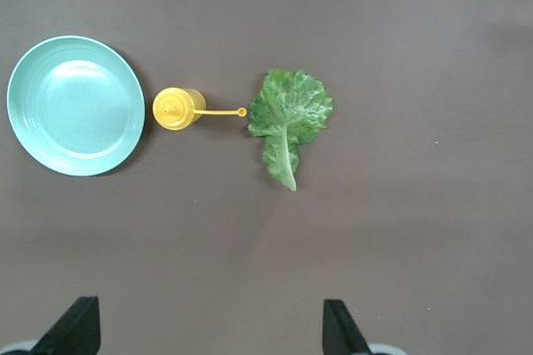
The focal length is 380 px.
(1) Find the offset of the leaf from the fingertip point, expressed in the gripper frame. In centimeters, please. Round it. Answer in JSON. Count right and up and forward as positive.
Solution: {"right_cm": 9, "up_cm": 10, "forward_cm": 40}
